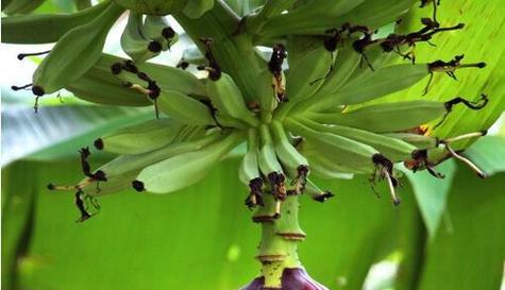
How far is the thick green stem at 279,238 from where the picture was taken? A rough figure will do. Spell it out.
one hundred nine centimetres
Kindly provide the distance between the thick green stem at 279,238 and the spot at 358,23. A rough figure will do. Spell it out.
nineteen centimetres
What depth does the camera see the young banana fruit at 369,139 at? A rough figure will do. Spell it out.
one hundred nine centimetres
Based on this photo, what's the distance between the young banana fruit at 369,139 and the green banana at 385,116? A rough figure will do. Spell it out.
three centimetres
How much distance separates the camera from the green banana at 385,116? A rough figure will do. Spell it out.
one hundred eleven centimetres
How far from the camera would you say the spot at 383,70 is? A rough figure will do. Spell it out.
one hundred eleven centimetres
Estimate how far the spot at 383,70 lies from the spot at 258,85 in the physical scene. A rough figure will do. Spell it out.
eleven centimetres
